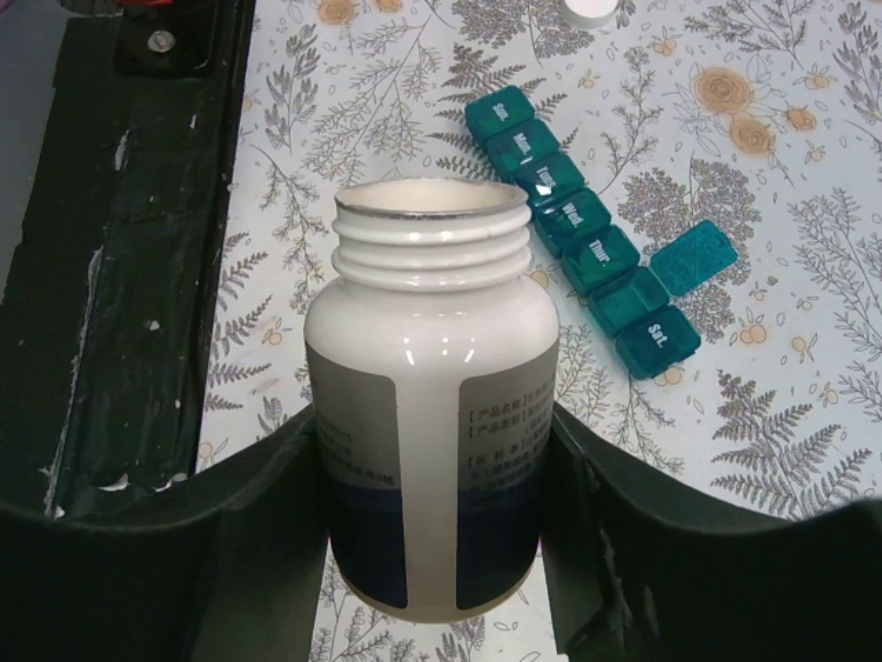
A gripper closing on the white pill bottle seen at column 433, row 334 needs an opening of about 5 cm.
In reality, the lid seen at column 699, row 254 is 3 cm wide.
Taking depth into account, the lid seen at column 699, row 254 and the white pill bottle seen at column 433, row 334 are 25 cm apart.
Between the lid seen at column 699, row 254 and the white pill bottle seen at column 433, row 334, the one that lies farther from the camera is the lid.
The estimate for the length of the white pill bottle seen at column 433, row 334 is 9 cm.
